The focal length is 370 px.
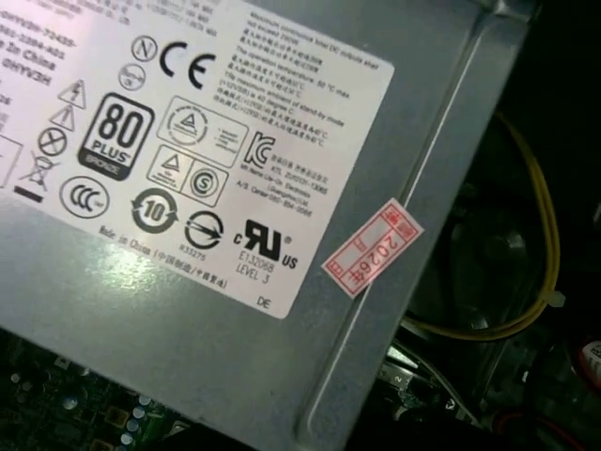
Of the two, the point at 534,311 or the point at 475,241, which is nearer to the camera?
the point at 534,311

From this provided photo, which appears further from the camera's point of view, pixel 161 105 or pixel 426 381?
pixel 426 381

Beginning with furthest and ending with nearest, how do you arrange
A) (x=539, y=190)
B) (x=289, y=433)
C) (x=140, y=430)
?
(x=140, y=430)
(x=539, y=190)
(x=289, y=433)

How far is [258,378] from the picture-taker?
0.056 meters

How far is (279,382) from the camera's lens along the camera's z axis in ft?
0.184

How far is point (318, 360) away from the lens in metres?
0.056

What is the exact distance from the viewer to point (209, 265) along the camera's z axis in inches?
2.23

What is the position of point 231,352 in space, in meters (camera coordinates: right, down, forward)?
(-0.011, 0.019, 0.056)

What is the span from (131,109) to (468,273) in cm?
19.7

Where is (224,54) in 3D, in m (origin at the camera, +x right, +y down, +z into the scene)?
(-0.012, -0.027, 0.057)

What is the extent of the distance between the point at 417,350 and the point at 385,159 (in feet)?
0.535

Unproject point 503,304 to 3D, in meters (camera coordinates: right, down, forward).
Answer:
(0.114, 0.042, 0.206)

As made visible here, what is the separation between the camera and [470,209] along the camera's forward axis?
207mm

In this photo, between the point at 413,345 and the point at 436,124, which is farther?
the point at 413,345

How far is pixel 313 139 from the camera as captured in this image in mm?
57

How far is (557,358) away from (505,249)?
0.209 feet

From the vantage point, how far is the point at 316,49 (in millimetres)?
57

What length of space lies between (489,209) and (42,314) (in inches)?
8.35

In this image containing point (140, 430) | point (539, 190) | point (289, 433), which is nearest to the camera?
point (289, 433)

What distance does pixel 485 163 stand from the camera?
0.176 metres

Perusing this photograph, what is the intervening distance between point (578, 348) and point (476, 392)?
0.070 m

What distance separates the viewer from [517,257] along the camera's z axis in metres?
0.208
